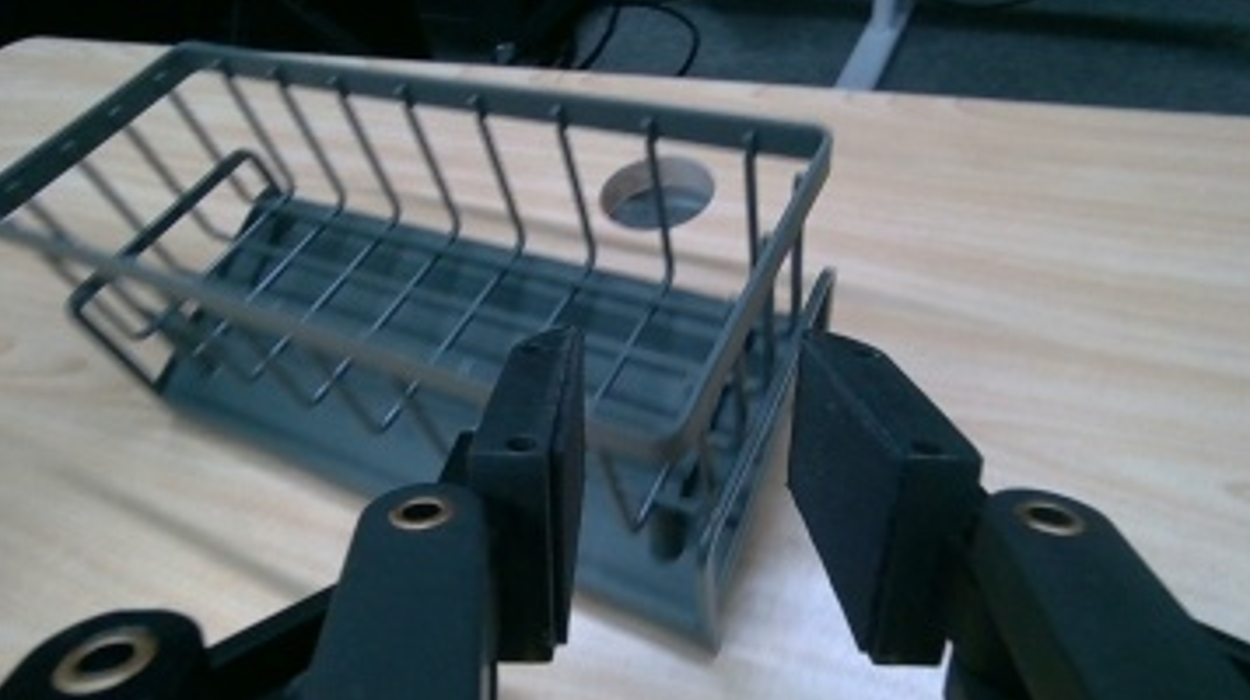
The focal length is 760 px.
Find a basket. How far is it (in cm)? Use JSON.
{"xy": [313, 225], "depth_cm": 29.5}
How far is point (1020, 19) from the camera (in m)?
1.443
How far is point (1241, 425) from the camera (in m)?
0.219
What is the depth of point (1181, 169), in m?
0.285
